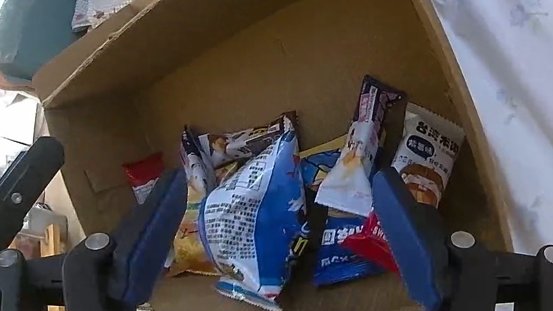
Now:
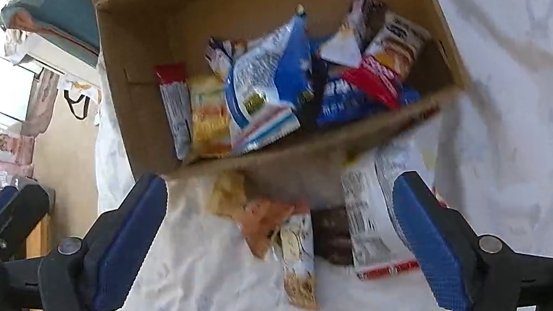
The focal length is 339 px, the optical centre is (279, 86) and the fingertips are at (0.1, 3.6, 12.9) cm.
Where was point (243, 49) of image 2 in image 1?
[222, 153]
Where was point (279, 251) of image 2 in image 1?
out of view
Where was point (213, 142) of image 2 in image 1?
[197, 261]
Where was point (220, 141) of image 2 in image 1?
[204, 261]
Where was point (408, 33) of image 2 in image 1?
[436, 146]
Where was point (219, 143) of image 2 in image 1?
[204, 262]
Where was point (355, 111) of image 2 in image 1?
[362, 269]
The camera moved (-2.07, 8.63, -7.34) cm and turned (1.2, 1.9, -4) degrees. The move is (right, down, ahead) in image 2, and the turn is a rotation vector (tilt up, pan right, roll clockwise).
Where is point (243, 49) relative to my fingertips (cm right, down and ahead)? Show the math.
Match in image 1: (222, 153)
Lens distortion: small
Corrected for the turn = (222, 153) rotated by (-1.2, -1.9, 4) degrees = (205, 156)
Disparity in y = 156 − 49 = 107 px
Pixels from centre = 156 − 86 = 70 px
Depth = (focal length × move down − pixels from centre × move ahead) / disparity = (339 × 8.63 − 70 × (-7.34)) / 107 = (2925.57 − (-513.8)) / 107 = 3439.37 / 107 = 32.1 cm
Right of the camera = (x − centre x) × depth / focal length = (243 − 279) × 32.1 / 339 = -3.4 cm
Down from the camera = (y − centre y) × depth / focal length = (49 − 86) × 32.1 / 339 = -3.5 cm
Offset = (right, down, depth) − fingertips = (-3.4, -3.5, 32.1) − (0.1, 3.6, 12.9) = (-3.5, -7.1, 19.2) cm
Between the fingers? no
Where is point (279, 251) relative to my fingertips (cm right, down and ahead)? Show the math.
Match in image 1: out of view, so can't triangulate
Depth by eye ≈ 27.2 cm
Right of the camera ≈ 0.0 cm
Down from the camera ≈ 14.4 cm
Offset = (right, down, depth) − fingertips = (0.0, 14.4, 27.2) − (0.1, 3.6, 12.9) = (-0.1, 10.8, 14.3) cm
Between the fingers? no
